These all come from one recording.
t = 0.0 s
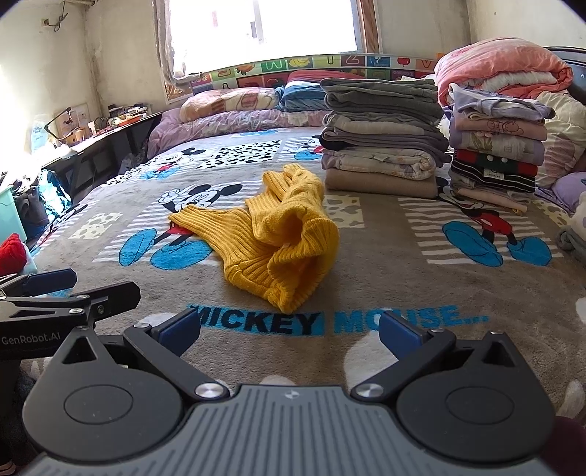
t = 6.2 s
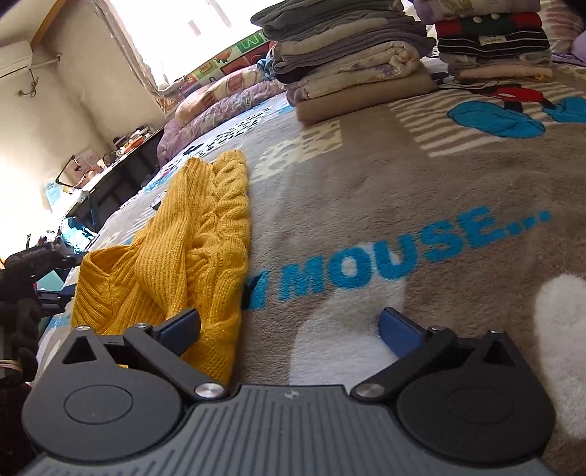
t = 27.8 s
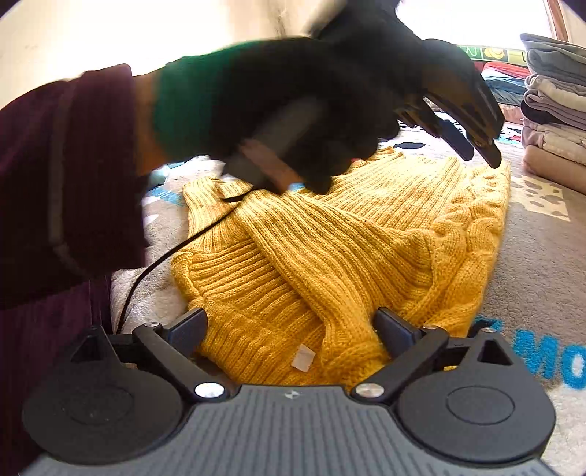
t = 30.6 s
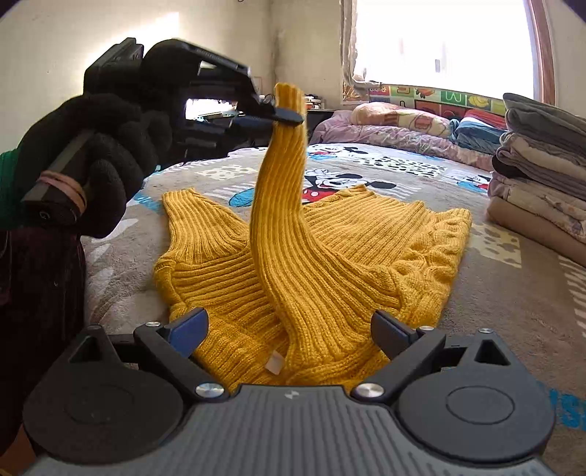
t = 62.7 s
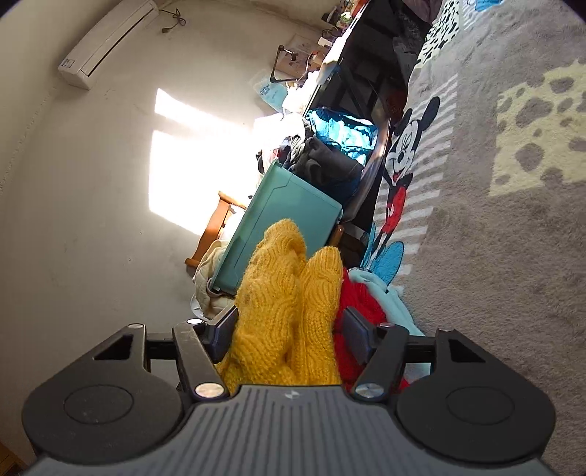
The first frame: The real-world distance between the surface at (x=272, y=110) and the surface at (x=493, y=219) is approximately 122.9 centimeters.
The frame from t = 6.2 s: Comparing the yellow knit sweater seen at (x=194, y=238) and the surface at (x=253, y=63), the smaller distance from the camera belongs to the yellow knit sweater seen at (x=194, y=238).
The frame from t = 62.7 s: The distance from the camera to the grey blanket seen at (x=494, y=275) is 16.3 centimeters.
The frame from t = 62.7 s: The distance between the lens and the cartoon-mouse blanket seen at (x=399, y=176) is 40.8 centimeters.
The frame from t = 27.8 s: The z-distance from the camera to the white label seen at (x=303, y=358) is 12.3 centimeters.
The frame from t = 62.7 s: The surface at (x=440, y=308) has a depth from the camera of 20.6 centimeters.
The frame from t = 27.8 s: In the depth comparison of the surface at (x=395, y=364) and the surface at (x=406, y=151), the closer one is the surface at (x=395, y=364).
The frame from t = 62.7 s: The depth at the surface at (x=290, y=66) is 134.0 centimeters.
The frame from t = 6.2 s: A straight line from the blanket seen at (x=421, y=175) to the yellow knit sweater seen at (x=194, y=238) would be 20.6 centimeters long.
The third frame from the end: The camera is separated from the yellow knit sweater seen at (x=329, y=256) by 17.3 centimeters.
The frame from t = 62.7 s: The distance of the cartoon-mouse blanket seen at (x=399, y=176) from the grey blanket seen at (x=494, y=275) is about 28.1 centimeters.
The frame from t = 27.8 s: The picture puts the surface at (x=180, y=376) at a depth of 6.0 centimeters.
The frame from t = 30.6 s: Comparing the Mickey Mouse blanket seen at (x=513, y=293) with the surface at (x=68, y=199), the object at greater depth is the Mickey Mouse blanket seen at (x=513, y=293).
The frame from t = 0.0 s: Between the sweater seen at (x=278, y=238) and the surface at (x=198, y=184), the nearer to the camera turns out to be the sweater seen at (x=278, y=238).
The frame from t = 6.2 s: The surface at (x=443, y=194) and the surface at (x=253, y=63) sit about 178.9 centimeters from each other.
